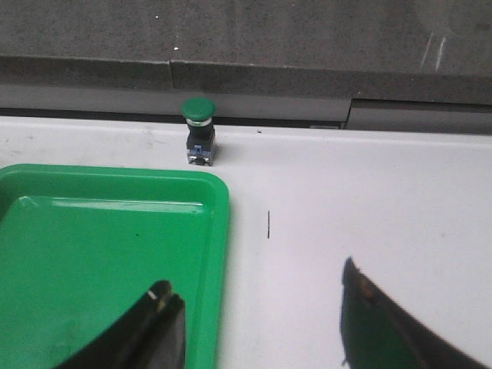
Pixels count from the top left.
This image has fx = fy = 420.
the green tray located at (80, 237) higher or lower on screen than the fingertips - higher
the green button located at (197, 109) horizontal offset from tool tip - 6.7 cm to the left
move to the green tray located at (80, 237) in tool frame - 18.1 cm to the left, then 12.3 cm down, then 28.8 cm forward
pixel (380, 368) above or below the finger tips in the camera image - below
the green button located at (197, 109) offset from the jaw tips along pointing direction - 37.0 cm
